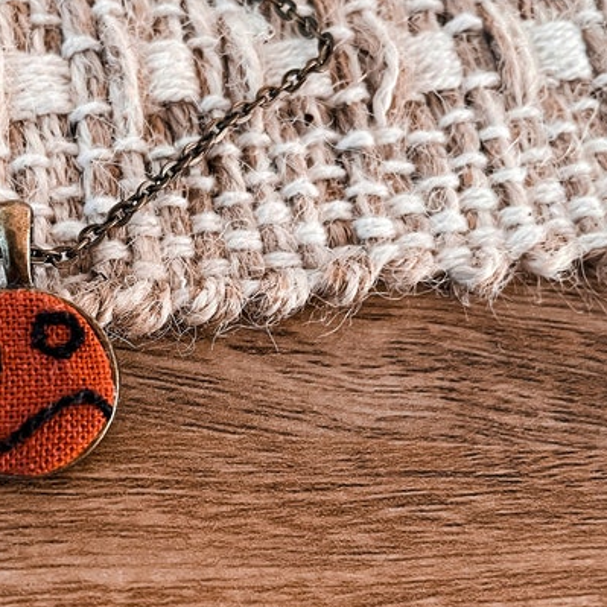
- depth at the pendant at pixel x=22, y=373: 17.0 cm.
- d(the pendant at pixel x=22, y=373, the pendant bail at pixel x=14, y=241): 1.6 cm.
